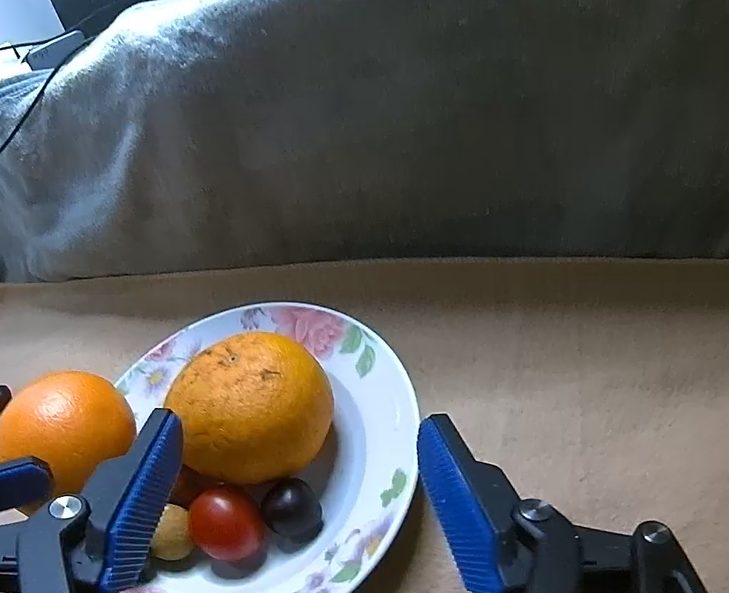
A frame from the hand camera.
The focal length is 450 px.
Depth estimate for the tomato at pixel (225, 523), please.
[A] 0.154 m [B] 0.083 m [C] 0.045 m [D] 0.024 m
[A]
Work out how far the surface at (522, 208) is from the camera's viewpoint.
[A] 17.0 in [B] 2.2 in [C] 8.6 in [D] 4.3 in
[C]
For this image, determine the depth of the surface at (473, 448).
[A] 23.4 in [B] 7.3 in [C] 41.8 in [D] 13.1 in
[B]
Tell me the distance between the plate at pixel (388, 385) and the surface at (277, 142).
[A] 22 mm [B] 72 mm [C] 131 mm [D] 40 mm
[C]
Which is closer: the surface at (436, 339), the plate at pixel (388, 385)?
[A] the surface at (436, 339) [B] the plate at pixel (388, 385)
[B]
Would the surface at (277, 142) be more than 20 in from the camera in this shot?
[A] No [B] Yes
[A]
